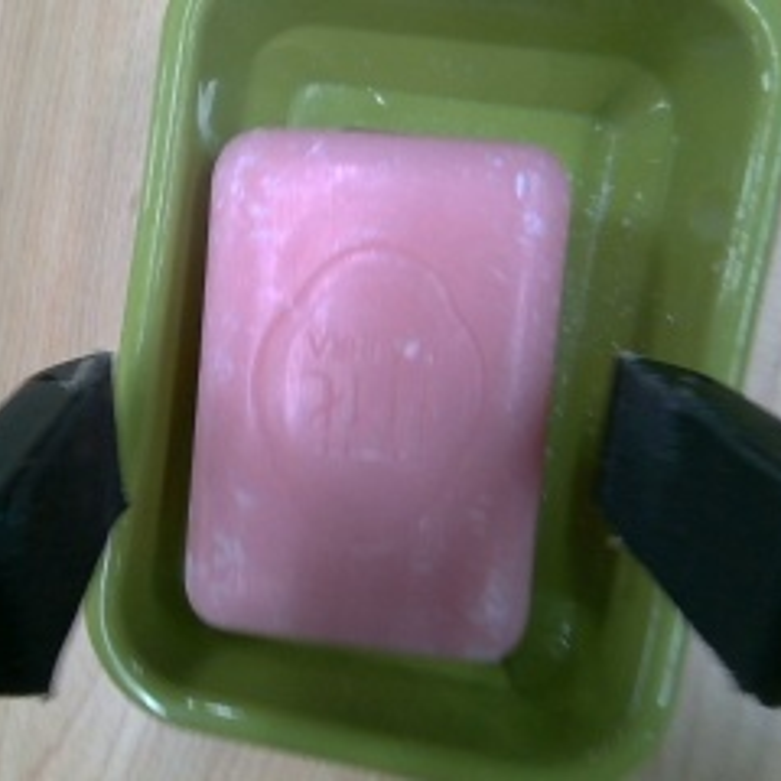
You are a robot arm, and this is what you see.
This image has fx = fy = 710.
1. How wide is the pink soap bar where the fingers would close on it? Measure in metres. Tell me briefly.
The pink soap bar: about 0.052 m.
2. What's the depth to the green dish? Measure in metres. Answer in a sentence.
It's roughly 0.121 m from the lens.
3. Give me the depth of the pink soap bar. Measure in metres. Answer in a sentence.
It's roughly 0.105 m from the lens.
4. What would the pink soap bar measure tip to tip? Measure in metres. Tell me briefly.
Approximately 0.077 m.
